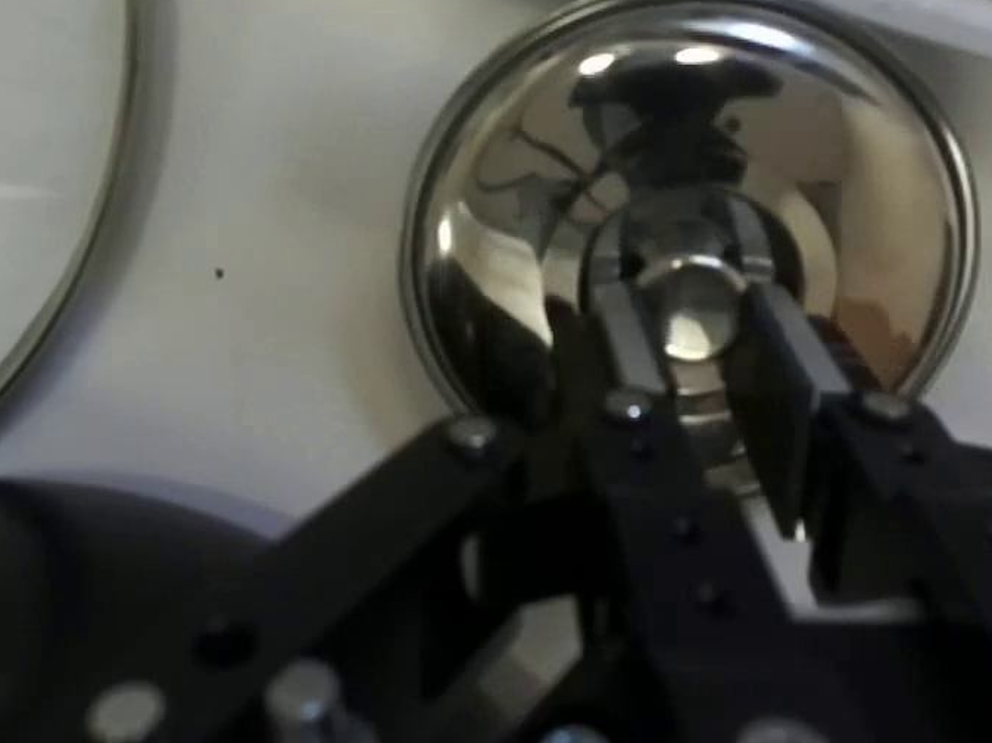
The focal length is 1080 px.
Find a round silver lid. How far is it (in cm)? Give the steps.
Pixel: (695, 143)
Endpoints: (414, 184), (976, 225)
Size in pixels = sqrt((976 - 414)**2 + (225 - 184)**2) = 563 px
True size ~ 9.5 cm
Distance from the camera = focal length * true size / size in pixels = 1080 * 9.5 / 563 = 18.2 cm
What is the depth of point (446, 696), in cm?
11.1
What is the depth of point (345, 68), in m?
0.201
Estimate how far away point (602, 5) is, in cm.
17.9
